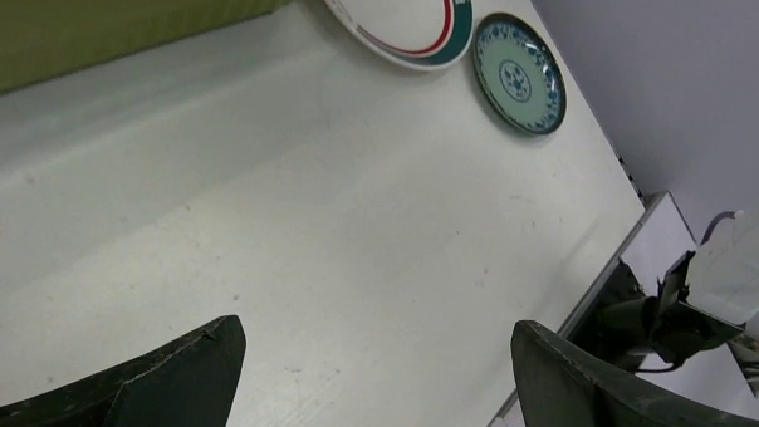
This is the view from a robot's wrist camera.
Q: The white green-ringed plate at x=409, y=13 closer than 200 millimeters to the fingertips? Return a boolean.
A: false
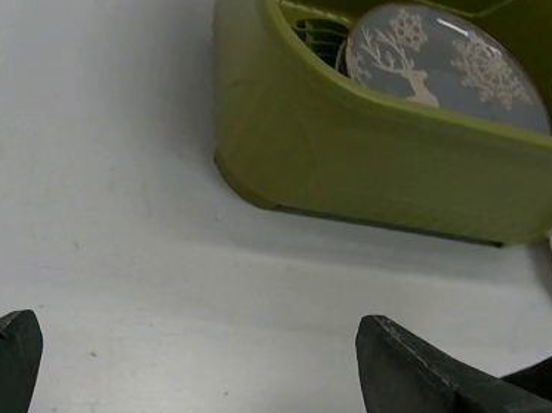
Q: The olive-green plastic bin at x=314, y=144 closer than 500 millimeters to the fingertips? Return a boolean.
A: true
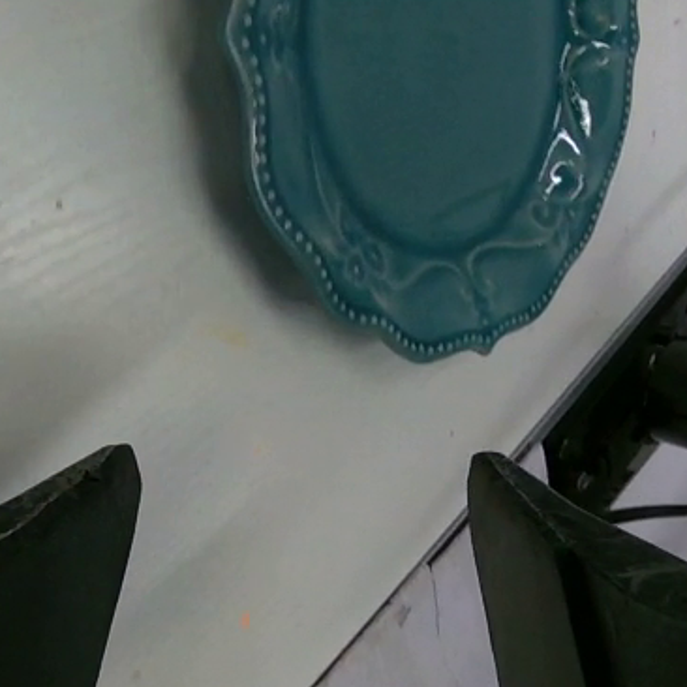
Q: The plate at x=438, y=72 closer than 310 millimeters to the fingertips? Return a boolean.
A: true
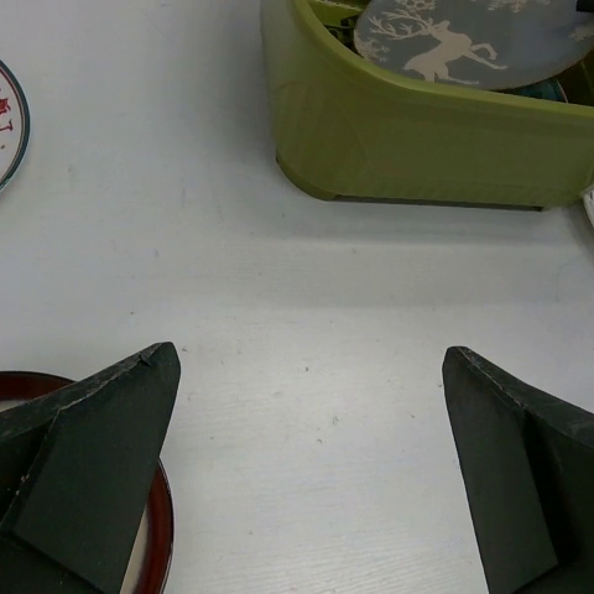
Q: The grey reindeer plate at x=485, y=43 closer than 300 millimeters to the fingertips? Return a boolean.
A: false
